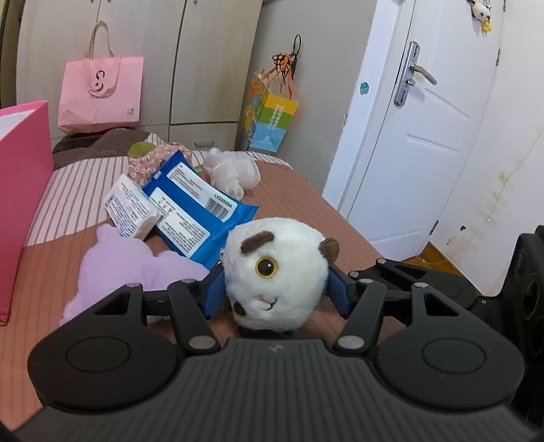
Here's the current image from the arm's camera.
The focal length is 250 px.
Is the pale plush at pixel (278, 303) less than 3 centimetres in width?
No.

From the blue wipes pack at pixel (197, 220), is the pale plush at pixel (278, 303) down or up in the frame?
Down.

which direction in depth does the pale plush at pixel (278, 303) travel to get to the blue wipes pack at pixel (197, 220): farther from the camera or closer to it?
Farther.

